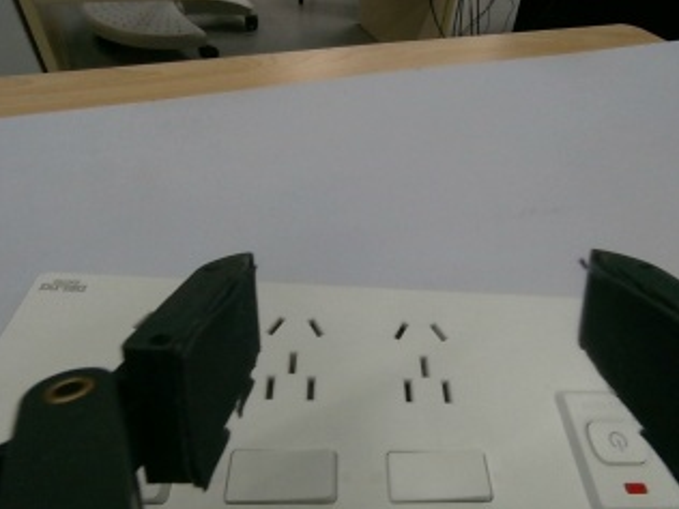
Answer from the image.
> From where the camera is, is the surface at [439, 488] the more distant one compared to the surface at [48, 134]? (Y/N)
N
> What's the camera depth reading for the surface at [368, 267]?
21.9 cm
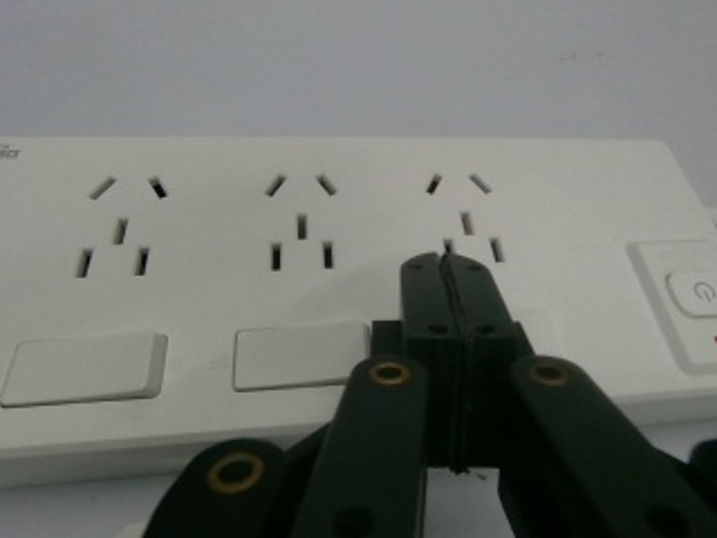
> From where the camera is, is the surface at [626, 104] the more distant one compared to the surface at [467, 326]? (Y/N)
Y
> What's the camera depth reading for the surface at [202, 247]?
12.2 cm
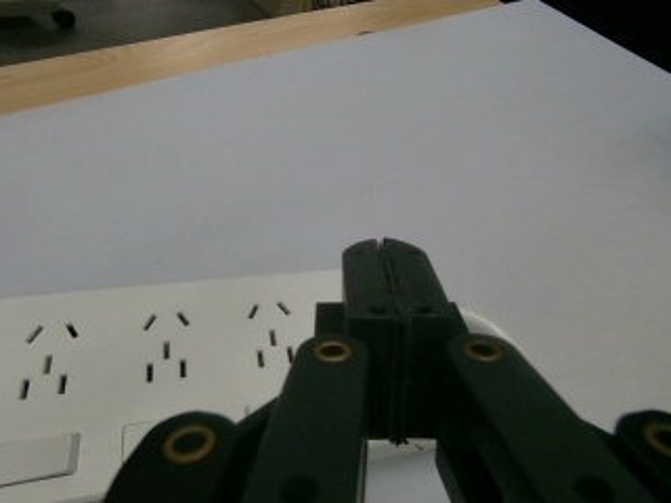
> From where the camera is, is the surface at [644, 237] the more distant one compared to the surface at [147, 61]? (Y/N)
N
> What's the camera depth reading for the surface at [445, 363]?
7.4 cm
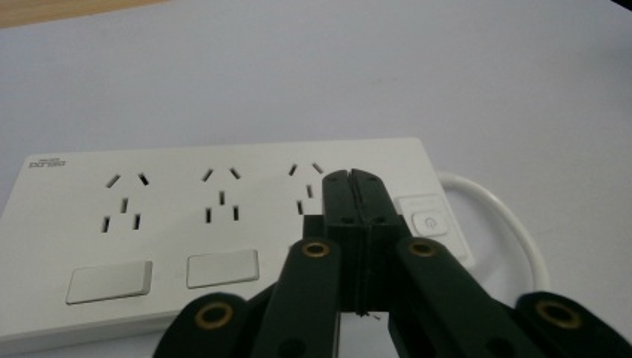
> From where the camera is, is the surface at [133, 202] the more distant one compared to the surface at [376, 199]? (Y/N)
Y
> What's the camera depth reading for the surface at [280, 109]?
23.4 cm
